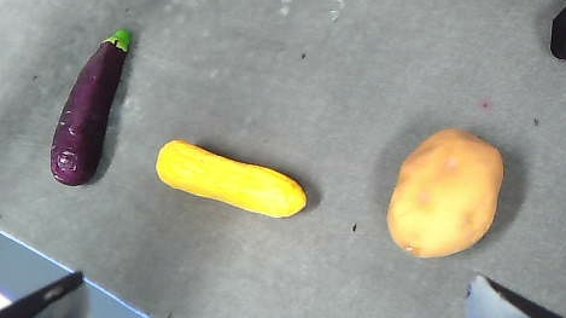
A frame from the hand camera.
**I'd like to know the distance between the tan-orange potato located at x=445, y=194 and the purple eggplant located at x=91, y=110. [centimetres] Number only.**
32.4

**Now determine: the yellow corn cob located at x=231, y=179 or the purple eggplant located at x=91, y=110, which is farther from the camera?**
purple eggplant

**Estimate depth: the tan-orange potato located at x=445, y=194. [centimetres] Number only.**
32.9

